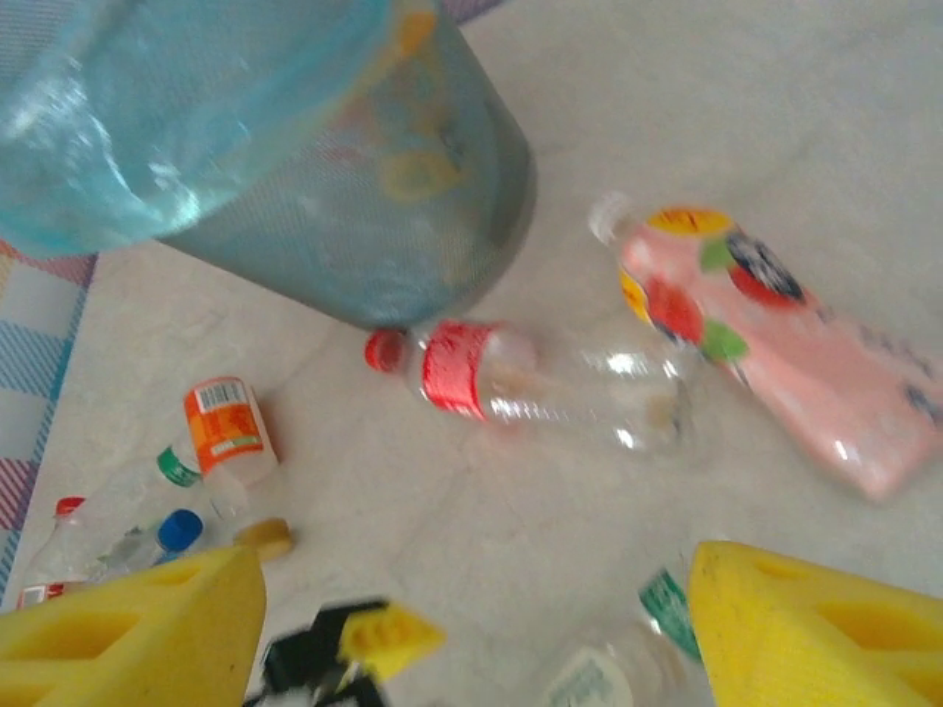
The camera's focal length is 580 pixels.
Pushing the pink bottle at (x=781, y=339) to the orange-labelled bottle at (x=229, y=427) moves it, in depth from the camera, farther
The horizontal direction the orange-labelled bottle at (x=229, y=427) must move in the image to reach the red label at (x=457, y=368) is right.
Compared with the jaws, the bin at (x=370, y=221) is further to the left in the image.
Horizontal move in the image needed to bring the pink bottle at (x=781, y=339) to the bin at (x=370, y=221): left.
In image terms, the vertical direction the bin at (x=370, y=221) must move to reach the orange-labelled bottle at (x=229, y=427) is down.
